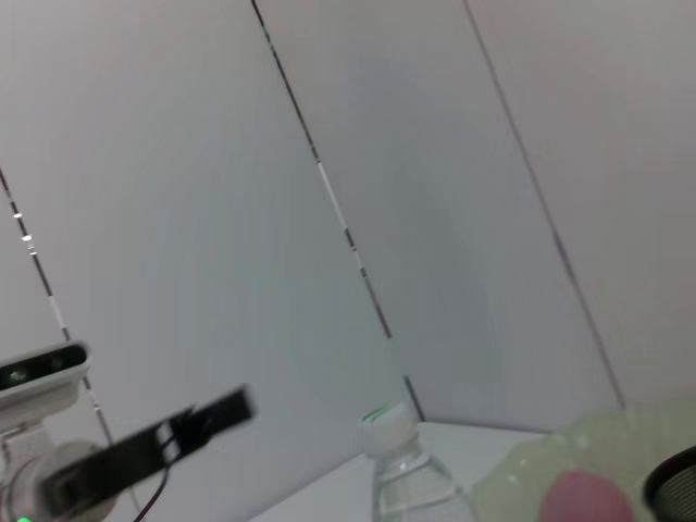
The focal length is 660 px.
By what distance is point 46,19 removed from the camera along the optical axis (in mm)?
826

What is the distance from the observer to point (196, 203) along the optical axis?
87.5 centimetres

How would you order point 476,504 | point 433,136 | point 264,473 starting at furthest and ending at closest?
point 264,473 → point 433,136 → point 476,504

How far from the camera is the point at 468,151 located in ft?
2.221

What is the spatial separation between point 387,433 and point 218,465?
1.799 feet

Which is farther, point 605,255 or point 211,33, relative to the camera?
point 211,33

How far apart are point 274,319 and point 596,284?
1.490 feet

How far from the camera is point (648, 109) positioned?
492 millimetres

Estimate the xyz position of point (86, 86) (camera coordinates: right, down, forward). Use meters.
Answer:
(-0.338, -0.222, 0.836)

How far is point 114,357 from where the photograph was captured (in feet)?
2.703

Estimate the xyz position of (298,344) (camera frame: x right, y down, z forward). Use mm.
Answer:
(-79, 114, 916)

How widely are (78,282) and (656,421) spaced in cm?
65.2

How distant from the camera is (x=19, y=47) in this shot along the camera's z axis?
2.660 ft

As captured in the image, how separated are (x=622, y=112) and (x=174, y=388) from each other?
61.8 centimetres

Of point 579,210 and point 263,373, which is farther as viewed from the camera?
point 263,373

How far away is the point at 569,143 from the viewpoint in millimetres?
564

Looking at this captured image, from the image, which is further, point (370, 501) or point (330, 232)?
point (330, 232)

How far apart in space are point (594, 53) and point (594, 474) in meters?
0.318

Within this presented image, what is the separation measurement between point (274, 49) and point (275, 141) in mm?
133

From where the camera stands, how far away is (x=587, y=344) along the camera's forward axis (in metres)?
0.632

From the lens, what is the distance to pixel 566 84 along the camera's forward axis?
54.6 cm

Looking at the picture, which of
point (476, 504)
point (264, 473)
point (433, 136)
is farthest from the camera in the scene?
point (264, 473)

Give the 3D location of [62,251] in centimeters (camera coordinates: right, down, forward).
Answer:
(-35.6, -1.3, 80.8)
